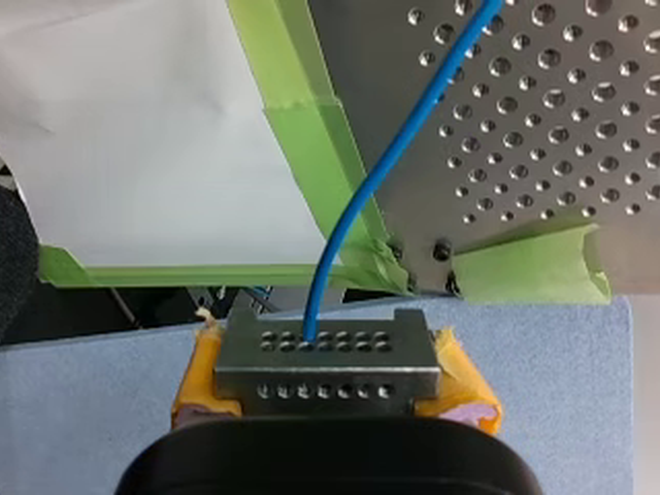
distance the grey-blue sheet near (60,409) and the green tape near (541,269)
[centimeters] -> Looks like 42.7 cm.
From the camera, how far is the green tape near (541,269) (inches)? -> Estimated at 13.5 in.
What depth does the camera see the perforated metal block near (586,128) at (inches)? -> Roughly 11.1 in from the viewpoint.
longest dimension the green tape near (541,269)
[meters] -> Looks like 0.078 m.
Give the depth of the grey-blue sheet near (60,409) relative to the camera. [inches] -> Around 21.8 in.
